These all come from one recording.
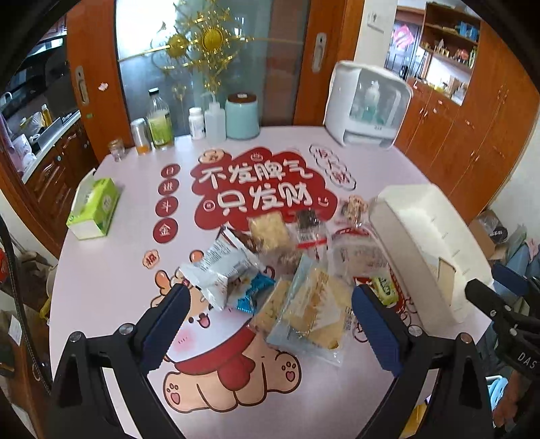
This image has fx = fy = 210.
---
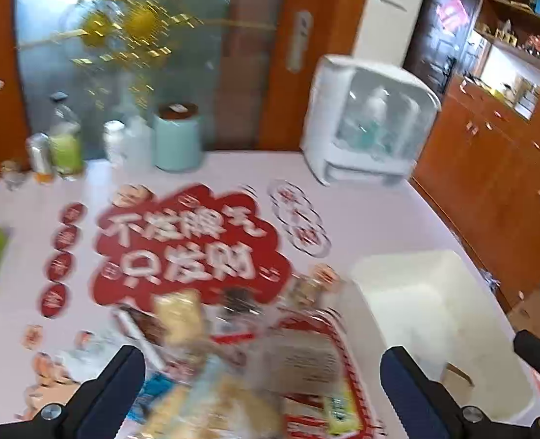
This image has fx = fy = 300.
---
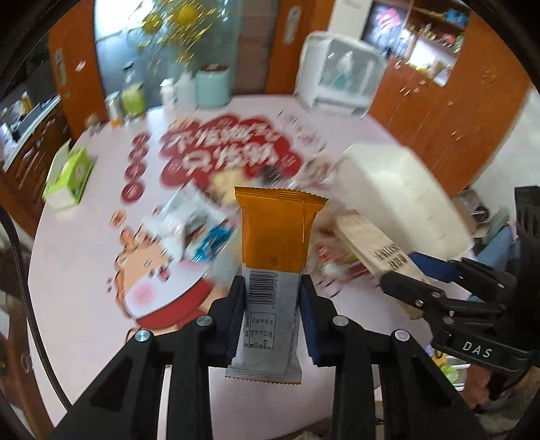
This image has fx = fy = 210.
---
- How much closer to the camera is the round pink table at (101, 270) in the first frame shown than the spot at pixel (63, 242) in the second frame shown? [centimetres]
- 13.2 cm.
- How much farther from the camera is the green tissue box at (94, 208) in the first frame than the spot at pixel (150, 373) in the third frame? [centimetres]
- 25.2 cm.
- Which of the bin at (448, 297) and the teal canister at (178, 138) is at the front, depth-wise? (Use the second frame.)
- The bin.
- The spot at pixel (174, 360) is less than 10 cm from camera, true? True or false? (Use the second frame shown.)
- False.
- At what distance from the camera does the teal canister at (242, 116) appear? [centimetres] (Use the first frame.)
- 52.3 cm.
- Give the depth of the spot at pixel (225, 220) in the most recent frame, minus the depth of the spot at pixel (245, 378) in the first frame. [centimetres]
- 10.1 cm.
